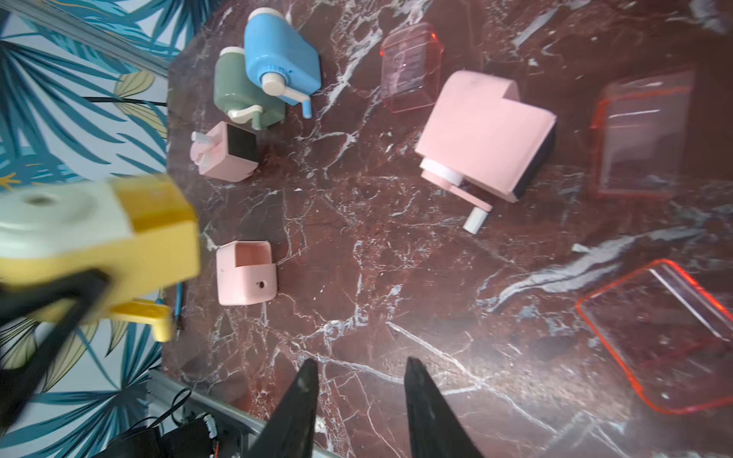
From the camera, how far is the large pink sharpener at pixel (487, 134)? 17.0cm
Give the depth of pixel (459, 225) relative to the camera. 23.0cm
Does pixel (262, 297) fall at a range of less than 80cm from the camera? Yes
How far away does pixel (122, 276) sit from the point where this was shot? 15.1cm
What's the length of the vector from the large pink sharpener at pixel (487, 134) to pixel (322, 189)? 20.6cm
